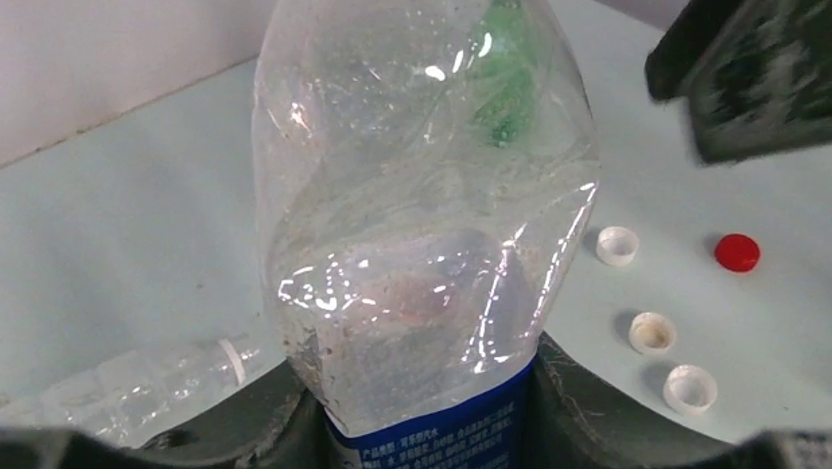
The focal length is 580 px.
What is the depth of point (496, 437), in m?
0.105
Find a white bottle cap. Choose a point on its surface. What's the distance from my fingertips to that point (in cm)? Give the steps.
Where the fingertips would meet: pixel (434, 327), depth ≈ 14.9 cm
White bottle cap: pixel (691, 386), depth ≈ 38.2 cm
Forward = object depth - fingertip depth = 38.2 - 14.9 = 23.3 cm
Right of the fingertips ≈ 16.6 cm
Down from the fingertips ≈ 6.7 cm
Distance = sqrt(forward^2 + right^2 + down^2) = sqrt(23.3^2 + 16.6^2 + 6.7^2) = 29.4 cm
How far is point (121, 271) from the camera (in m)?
0.451
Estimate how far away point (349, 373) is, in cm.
9.4
